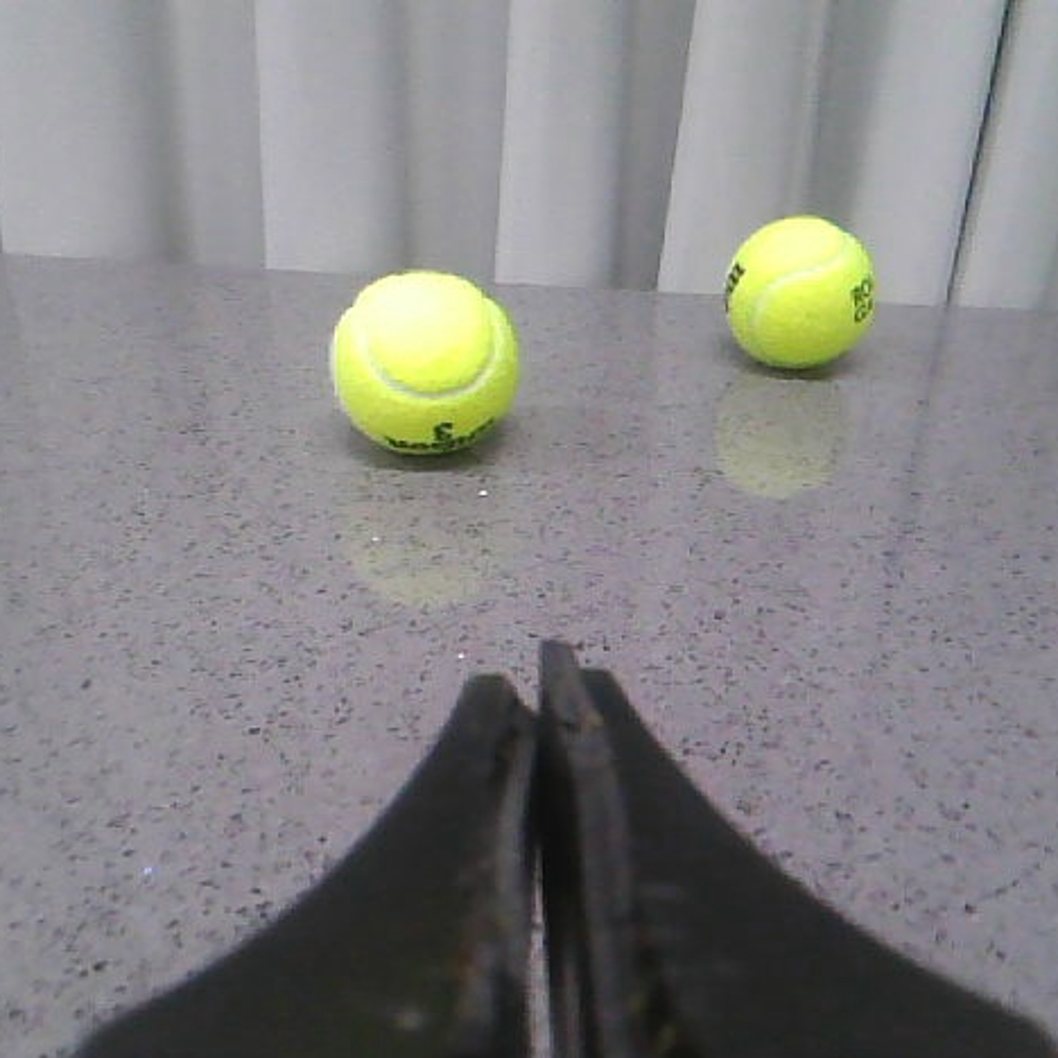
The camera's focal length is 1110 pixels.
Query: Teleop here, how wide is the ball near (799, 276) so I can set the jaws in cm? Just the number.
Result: 6.4
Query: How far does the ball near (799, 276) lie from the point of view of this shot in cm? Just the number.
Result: 47.9
